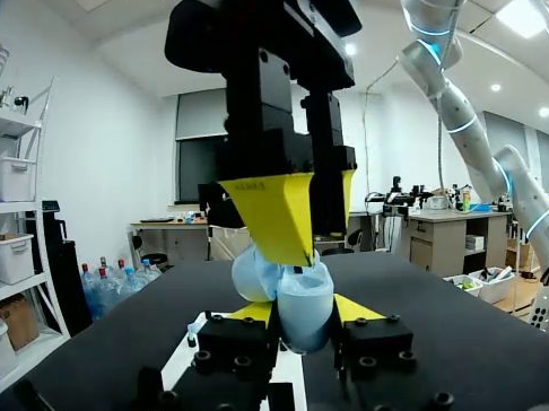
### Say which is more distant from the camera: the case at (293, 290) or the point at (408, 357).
The case at (293, 290), by depth.

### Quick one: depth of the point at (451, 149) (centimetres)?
269.2 cm, roughly.

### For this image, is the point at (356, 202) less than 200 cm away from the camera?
no

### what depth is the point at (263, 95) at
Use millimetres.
Looks like 68 mm.

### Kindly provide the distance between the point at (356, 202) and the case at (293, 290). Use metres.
About 2.968 m.

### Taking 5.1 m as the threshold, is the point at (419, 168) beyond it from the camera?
no

